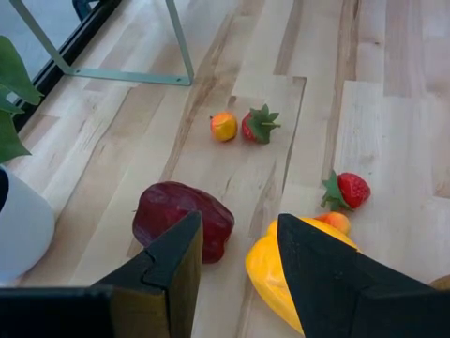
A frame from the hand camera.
When painting this scene from back to front, would the yellow pepper at [262, 259] be painted after the yellow fruit at [223, 125]?
1) no 2) yes
2
Moving at the same steady speed straight from the camera, which could the gripper reach first, the yellow pepper at [262, 259] or the yellow fruit at [223, 125]?
1) the yellow pepper 2) the yellow fruit
1
